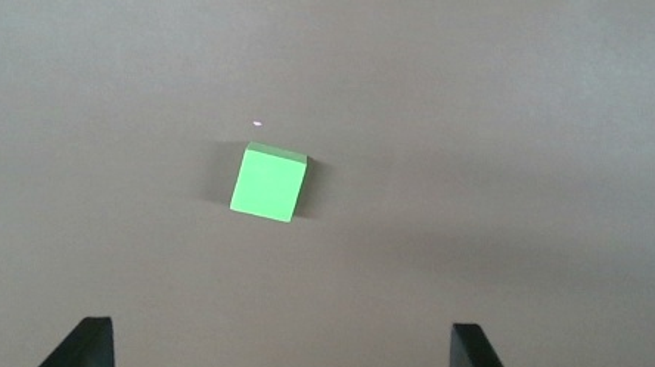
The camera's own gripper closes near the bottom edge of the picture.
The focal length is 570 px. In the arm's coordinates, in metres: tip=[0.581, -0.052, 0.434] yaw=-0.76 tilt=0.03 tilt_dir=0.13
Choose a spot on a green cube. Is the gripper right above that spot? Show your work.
Green cube: at (270, 183)
Where the gripper would land: (302, 173)
Offset right in the picture ≈ -0.030 m
Offset up in the picture ≈ -0.009 m
Picture right, in the arm's axes = (cos(yaw), sin(yaw)) = (cos(-0.76), sin(-0.76)) = (0.725, -0.689)
Picture up, in the arm's axes = (-sin(yaw), cos(yaw)) = (0.689, 0.725)
Move = offset right × picture right + offset up × picture up = -0.030 × (0.725, -0.689) + (-0.009) × (0.689, 0.725) = (-0.028, 0.014) m
Target = tip + move = (0.581, -0.052) + (-0.028, 0.014) = (0.553, -0.038) m
Distance to move = √((-0.028)² + 0.014²) = 0.031 m
Lined up (within 0.02 m)? 0.031 ≥ 0.02, so no
